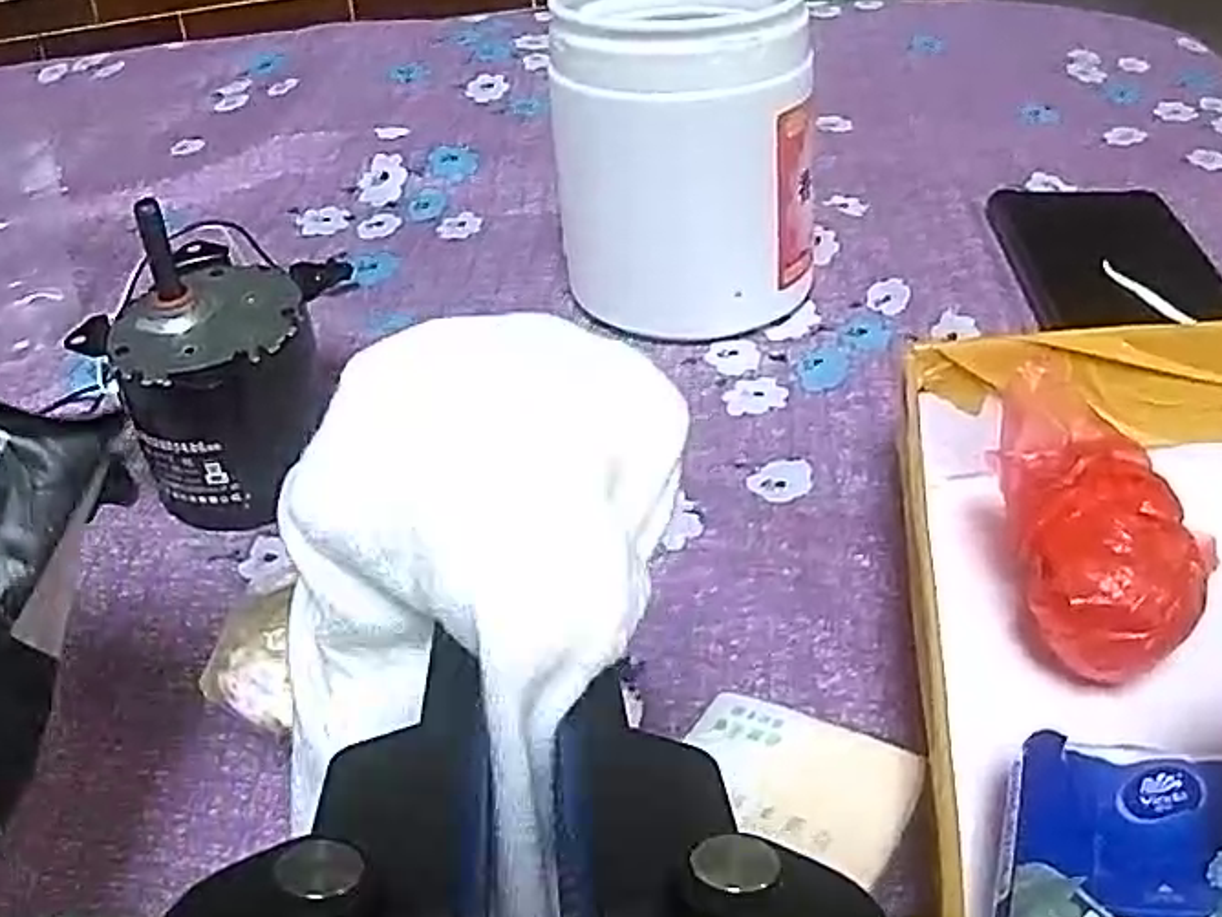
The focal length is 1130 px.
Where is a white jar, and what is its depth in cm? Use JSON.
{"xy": [679, 169], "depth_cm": 32.5}
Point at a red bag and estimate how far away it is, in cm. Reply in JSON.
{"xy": [1109, 544], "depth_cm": 20.7}
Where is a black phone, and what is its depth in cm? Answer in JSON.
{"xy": [1109, 260], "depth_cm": 35.8}
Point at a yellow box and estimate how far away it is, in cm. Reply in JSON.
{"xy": [917, 526], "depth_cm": 22.2}
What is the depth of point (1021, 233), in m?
0.383
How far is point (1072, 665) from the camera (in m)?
0.211
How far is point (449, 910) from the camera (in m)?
0.077
